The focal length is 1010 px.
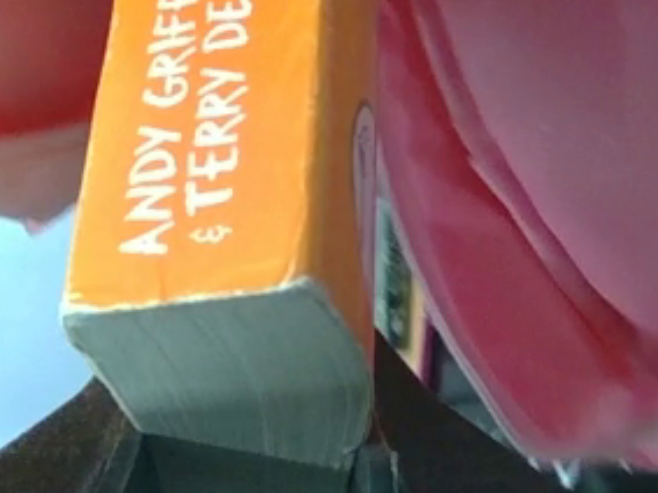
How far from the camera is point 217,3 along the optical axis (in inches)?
3.45

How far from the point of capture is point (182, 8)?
88 mm

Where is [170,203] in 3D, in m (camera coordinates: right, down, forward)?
(-0.012, -0.003, 0.078)

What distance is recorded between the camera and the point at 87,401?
106 mm

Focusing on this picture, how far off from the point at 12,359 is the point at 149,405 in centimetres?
64.2

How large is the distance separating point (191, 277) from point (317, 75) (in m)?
0.020

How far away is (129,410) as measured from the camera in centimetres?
9.7

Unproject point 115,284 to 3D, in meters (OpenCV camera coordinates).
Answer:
(-0.016, 0.003, 0.076)

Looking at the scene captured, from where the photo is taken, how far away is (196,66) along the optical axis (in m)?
0.084

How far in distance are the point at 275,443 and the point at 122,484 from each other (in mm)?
16

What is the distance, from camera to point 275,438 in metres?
0.095

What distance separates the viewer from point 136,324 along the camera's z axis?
0.253 feet

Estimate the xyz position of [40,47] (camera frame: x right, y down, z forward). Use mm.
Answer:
(-51, -35, 174)

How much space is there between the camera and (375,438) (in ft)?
0.323

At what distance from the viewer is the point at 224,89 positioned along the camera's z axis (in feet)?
0.272
